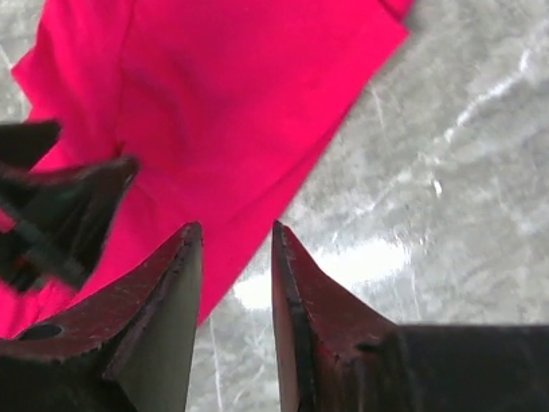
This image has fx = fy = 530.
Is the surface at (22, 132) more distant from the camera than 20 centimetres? Yes.
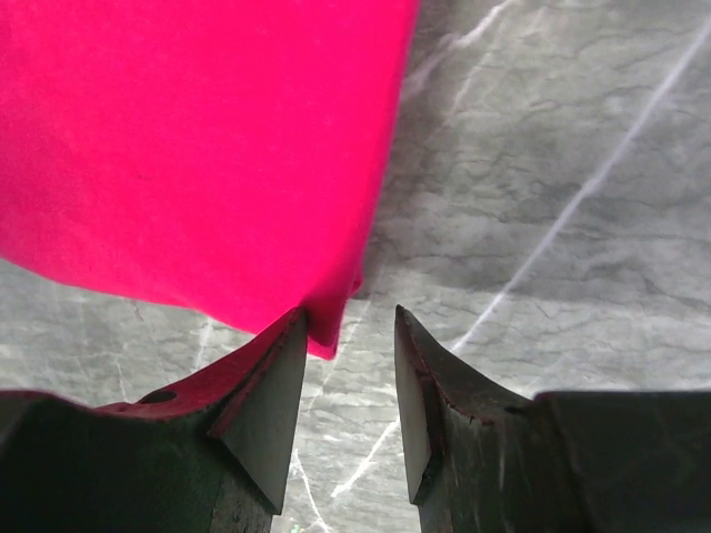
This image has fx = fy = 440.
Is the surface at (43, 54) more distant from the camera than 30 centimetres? No.
